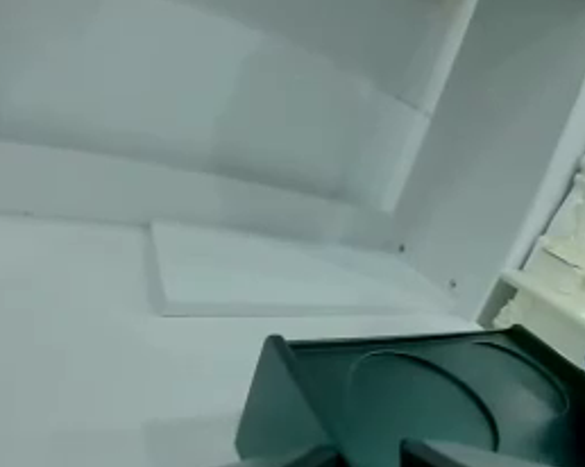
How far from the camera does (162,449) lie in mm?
166

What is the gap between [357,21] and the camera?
46.7cm

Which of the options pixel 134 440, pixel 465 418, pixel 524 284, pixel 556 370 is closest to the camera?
pixel 465 418

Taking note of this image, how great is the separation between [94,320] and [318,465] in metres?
0.227

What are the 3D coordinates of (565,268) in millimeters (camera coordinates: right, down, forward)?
(828, 91, 833)

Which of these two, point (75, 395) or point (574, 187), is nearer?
point (75, 395)

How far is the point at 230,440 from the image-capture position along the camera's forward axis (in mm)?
183

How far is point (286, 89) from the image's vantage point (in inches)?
18.67

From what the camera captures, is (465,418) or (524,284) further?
(524,284)

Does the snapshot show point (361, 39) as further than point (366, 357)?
Yes

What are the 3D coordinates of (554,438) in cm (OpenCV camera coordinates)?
(14.2, 11.4, 13.3)

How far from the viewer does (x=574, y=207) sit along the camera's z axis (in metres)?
0.864

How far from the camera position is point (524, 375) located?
0.193 m

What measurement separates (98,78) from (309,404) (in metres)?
0.431

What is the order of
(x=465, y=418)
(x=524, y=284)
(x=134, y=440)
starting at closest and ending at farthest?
(x=465, y=418), (x=134, y=440), (x=524, y=284)

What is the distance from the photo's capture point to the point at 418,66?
533mm

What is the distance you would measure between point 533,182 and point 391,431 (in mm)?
416

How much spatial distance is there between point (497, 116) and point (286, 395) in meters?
0.502

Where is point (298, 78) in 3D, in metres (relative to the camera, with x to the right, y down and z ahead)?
(0.003, -0.221, 0.474)

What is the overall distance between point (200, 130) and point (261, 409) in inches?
15.23

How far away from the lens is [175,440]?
0.572 feet

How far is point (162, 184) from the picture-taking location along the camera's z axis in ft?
1.404
